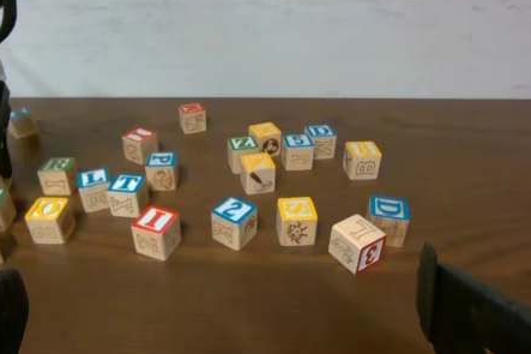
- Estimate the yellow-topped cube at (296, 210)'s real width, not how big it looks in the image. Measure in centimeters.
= 3.2
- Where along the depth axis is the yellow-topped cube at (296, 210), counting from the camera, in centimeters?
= 32.8
